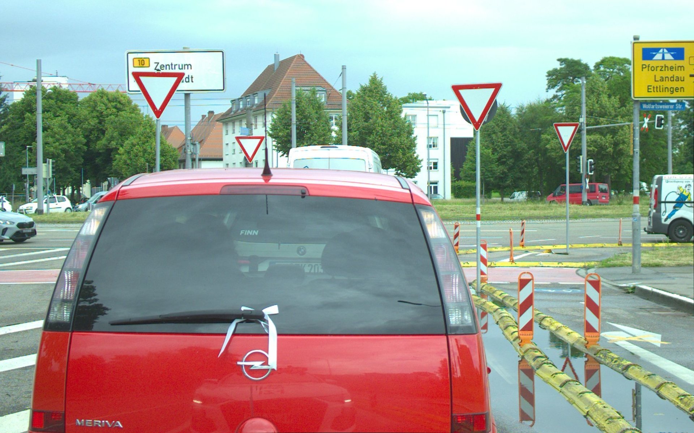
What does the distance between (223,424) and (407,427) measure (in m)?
0.58

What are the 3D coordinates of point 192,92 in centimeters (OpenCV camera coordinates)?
(-285, -222, 2314)

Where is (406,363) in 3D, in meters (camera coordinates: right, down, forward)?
(0.20, 0.48, 3.97)

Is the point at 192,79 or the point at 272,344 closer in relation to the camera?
the point at 272,344

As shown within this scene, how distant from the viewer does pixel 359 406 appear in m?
3.93

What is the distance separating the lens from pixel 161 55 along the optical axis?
2306 cm

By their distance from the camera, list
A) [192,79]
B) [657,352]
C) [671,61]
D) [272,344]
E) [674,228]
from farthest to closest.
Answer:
[674,228], [671,61], [192,79], [657,352], [272,344]

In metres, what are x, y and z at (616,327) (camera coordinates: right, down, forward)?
(3.20, 1.35, 14.55)

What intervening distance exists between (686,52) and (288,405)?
20733 mm

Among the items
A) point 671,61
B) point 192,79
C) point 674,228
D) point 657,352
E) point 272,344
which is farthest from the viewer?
point 674,228

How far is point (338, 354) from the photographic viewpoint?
12.9 feet

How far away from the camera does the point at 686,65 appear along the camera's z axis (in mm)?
23185

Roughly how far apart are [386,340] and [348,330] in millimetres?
190

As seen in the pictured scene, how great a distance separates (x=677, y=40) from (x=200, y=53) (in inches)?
352

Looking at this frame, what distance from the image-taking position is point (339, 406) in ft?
12.9

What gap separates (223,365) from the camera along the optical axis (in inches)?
154

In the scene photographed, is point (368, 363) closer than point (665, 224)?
Yes

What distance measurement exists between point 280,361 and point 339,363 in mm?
188

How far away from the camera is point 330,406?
3.94 metres

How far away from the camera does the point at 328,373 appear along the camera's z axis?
3942 mm

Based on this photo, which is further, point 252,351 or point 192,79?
point 192,79

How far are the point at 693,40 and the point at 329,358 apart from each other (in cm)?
2075

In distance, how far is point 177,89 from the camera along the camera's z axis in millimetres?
18999
